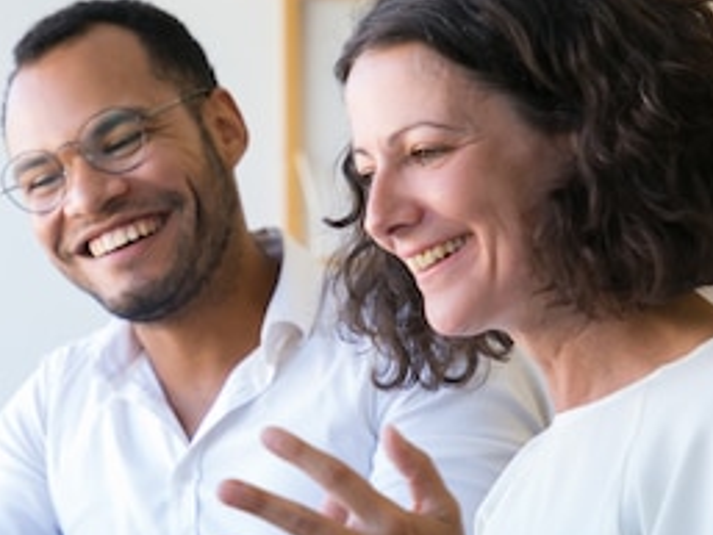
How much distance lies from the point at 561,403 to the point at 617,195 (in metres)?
0.15

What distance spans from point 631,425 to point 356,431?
0.76m

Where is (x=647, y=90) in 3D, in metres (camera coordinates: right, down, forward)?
(0.18, -0.11, 1.46)

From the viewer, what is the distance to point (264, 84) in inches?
166

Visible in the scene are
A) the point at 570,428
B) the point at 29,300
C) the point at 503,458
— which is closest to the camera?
the point at 570,428

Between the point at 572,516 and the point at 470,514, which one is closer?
the point at 572,516

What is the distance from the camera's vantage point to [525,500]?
148 centimetres

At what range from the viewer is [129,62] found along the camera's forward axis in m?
2.30

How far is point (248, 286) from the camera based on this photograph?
231cm

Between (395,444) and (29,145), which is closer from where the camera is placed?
(395,444)

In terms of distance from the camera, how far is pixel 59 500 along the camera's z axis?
2.26 meters

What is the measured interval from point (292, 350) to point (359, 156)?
0.64 meters

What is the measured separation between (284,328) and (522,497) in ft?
2.39

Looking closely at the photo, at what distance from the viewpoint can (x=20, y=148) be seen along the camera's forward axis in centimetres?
229

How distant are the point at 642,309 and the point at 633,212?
6 cm

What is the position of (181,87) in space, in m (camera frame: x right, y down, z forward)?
(-0.18, -0.18, 2.34)

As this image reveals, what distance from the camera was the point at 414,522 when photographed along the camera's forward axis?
47.5 inches

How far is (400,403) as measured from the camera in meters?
2.08

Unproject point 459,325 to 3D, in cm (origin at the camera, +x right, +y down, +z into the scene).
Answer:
(7, 4, 154)

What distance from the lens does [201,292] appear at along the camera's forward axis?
7.46 feet

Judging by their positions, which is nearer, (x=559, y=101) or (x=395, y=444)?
(x=395, y=444)

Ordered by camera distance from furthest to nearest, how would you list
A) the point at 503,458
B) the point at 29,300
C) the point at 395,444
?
the point at 29,300 → the point at 503,458 → the point at 395,444

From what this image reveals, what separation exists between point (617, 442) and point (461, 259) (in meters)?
0.20
